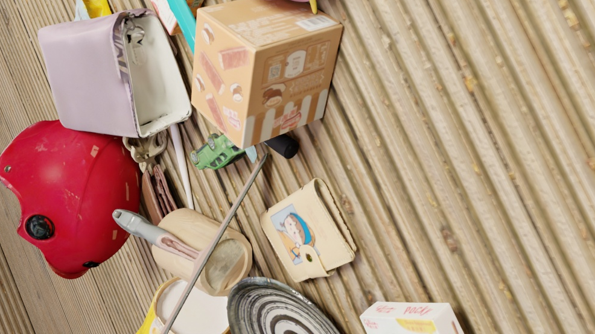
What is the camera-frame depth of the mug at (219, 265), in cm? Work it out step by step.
Edges: (158, 224), (250, 270)
Real size parallel to the image plane: about 12.8 cm
Size in the image = sqrt((250 - 158)^2 + (270 - 224)^2) = 103 px
Focal length: about 550 px
Distance from the camera = focal length * real size / size in the image = 550 * 12.8 / 103 = 68.3 cm
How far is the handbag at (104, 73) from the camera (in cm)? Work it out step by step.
Edges: (52, 94), (178, 64)
Real size parallel to the image plane: about 16.2 cm
Size in the image = sqrt((178 - 52)^2 + (94 - 64)^2) = 130 px
Distance from the camera = focal length * real size / size in the image = 550 * 16.2 / 130 = 68.5 cm
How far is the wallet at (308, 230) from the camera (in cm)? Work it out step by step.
Edges: (287, 196), (333, 273)
Real size parallel to the image plane: about 8.9 cm
Size in the image = sqrt((333 - 287)^2 + (273 - 196)^2) = 90 px
Distance from the camera = focal length * real size / size in the image = 550 * 8.9 / 90 = 54.4 cm
